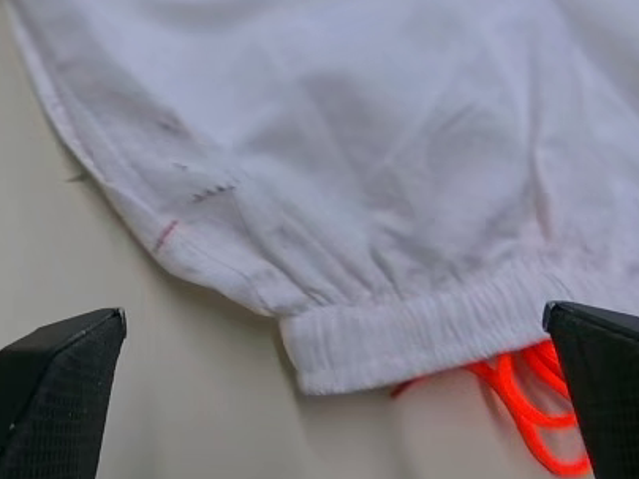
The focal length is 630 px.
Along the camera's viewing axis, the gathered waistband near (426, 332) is 206 millimeters out.
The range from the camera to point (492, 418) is 210 millimeters.
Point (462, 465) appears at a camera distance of 198 millimeters.
